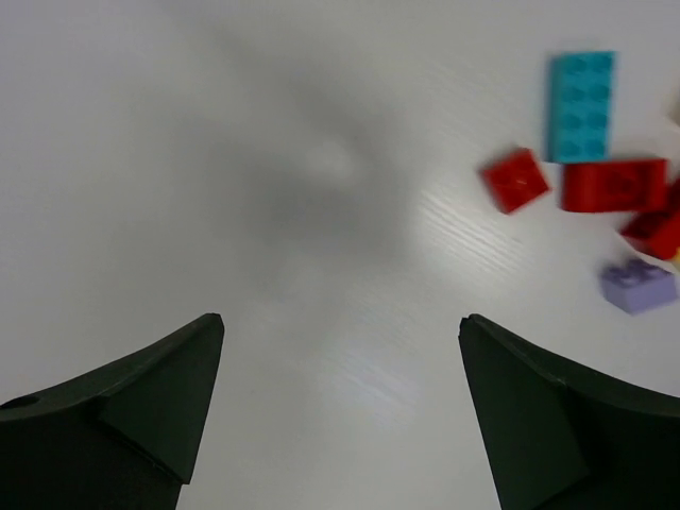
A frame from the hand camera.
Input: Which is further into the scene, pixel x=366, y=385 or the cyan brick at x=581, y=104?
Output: Probably pixel x=366, y=385.
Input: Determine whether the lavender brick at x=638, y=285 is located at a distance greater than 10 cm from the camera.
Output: yep
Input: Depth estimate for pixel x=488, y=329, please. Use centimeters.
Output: About 12 cm.
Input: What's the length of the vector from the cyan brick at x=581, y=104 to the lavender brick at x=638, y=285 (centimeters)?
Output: Approximately 12 cm.
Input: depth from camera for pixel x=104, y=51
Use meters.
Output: 0.27 m, roughly.
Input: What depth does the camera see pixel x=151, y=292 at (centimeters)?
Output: It's about 31 cm away.
